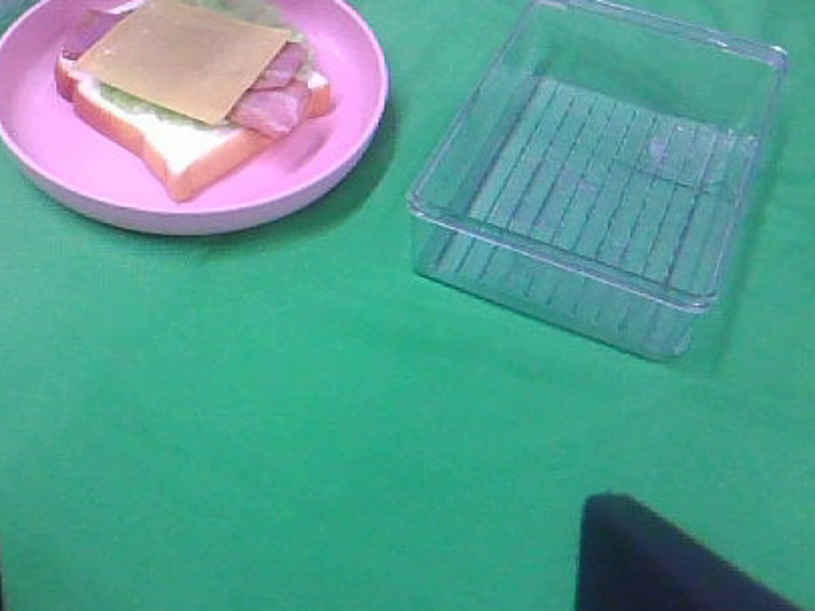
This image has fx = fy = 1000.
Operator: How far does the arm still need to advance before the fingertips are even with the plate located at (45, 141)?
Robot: approximately 16.2 inches
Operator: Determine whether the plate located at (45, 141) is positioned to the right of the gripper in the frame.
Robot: no
